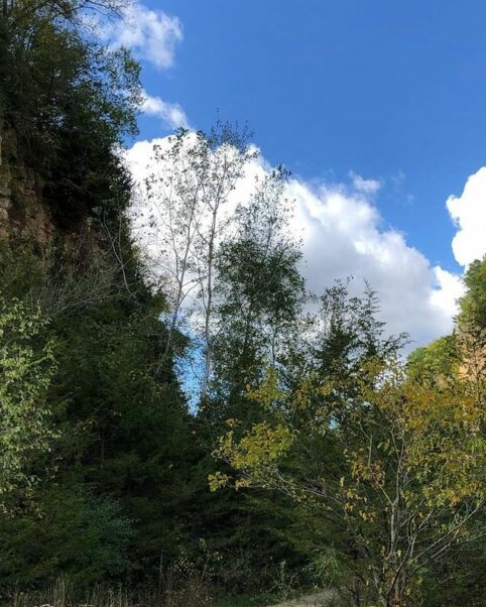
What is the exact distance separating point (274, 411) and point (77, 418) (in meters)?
8.11

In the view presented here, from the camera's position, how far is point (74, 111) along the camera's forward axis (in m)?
24.9

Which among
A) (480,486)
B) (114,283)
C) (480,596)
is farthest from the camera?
(114,283)

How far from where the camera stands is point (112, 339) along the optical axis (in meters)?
18.2

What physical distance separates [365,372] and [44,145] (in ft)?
65.3

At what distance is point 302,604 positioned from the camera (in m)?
13.9

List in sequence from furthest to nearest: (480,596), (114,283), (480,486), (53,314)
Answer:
(114,283) → (53,314) → (480,596) → (480,486)

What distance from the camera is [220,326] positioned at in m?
23.6

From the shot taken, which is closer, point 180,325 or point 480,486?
point 480,486

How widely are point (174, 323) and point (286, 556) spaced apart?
8.81 meters

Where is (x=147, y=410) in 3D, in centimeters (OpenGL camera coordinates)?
(-240, -277, -1643)

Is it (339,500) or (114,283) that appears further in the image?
(114,283)

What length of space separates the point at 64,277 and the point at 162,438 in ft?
21.4

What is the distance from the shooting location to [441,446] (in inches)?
233

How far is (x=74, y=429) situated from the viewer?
41.3 feet

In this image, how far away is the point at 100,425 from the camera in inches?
603

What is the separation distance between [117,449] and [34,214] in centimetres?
978

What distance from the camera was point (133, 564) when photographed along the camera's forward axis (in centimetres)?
1433

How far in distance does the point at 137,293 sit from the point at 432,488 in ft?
64.2

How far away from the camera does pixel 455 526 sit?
5874mm

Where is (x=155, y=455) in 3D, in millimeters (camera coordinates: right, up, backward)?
(-2175, -3846, -16082)

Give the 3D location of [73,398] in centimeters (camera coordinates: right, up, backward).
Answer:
(-348, -201, -1350)
